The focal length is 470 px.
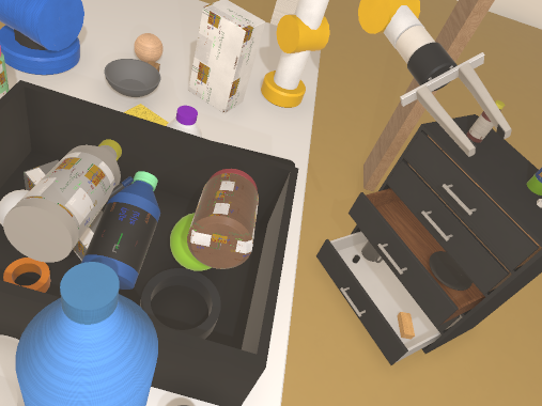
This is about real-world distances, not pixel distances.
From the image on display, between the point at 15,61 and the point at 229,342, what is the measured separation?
0.616 meters

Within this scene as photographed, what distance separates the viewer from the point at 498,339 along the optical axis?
6.225 ft

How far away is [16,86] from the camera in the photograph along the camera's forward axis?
614 millimetres

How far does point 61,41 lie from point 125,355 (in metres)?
0.713

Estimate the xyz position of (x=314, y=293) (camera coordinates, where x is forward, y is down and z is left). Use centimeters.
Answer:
(179.5, 34.6, -16.7)

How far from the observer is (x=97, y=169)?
1.719 feet

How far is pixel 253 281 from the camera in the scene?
654mm

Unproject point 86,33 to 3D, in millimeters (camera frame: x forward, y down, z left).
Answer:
(950, -350, 382)

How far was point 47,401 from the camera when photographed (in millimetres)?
270

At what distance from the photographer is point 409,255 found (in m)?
1.528

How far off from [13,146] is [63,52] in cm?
27.1

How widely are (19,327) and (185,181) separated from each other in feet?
1.000

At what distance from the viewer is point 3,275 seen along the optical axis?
1.766 feet

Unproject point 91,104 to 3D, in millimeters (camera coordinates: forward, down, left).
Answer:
(631, -135, 246)

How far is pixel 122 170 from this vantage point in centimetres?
70.0

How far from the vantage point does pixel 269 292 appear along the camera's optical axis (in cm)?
50.8

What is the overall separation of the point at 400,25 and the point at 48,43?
0.587 metres
